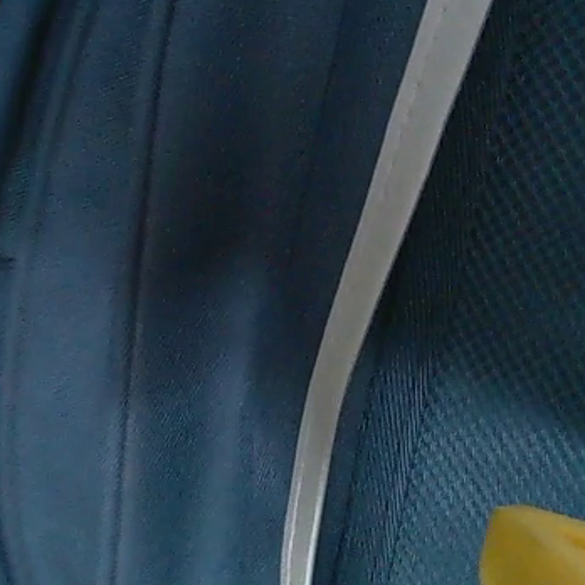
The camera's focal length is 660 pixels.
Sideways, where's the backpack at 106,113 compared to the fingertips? Just about 2 centimetres left.
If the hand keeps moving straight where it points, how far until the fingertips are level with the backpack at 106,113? I'd say 6 centimetres.
